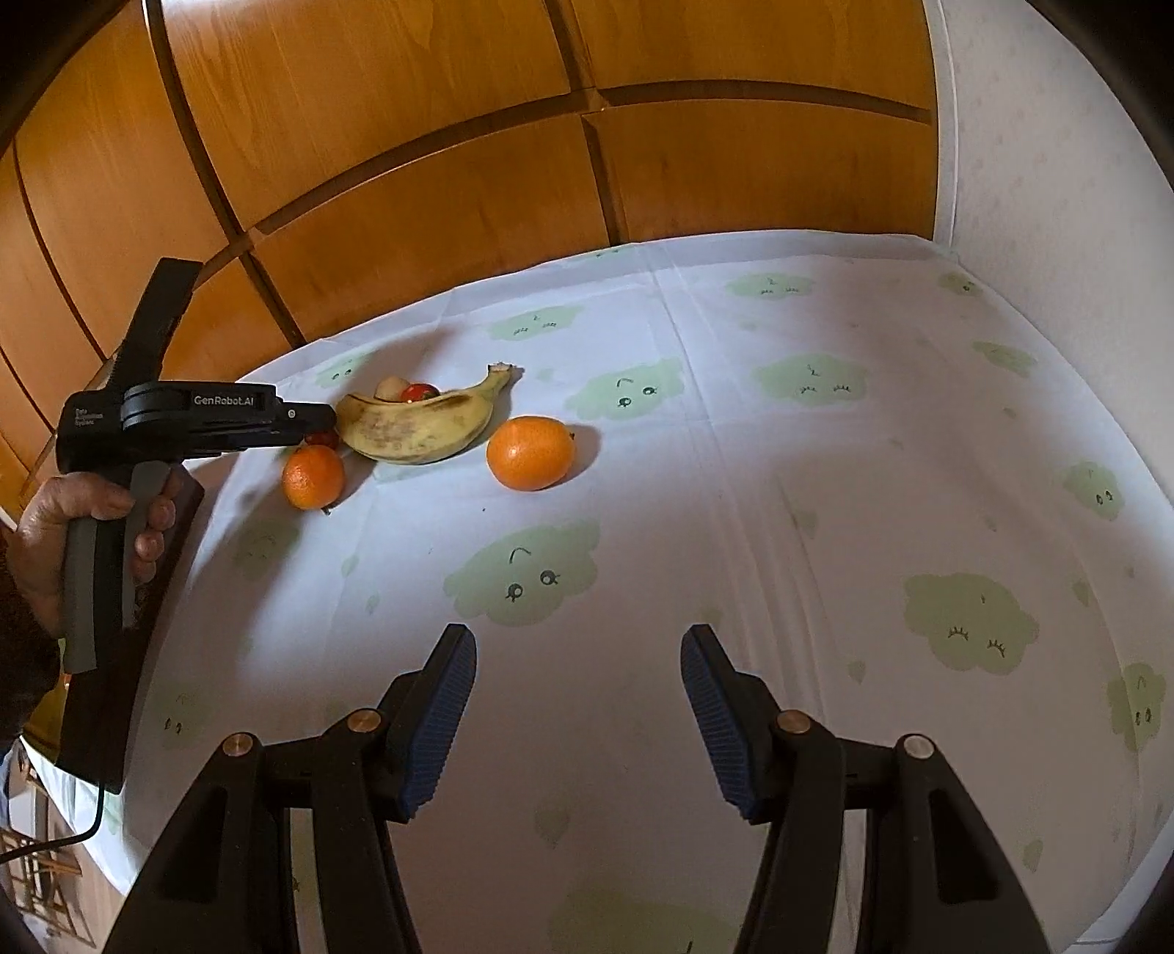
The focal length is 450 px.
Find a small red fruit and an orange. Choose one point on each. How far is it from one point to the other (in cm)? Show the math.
Small red fruit: at (417, 392), depth ≈ 25.3 cm
Orange: at (532, 452), depth ≈ 19.4 cm
Difference across the image ≈ 8.9 cm
Depth difference = 25.3 - 19.4 = 5.9 cm
Straight-line distance = √(difference across the image² + depth difference²) = √(8.9² + 5.9²) = 10.7 cm
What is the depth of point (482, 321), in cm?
33.6
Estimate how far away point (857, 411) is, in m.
0.20
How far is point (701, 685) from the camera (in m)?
0.10
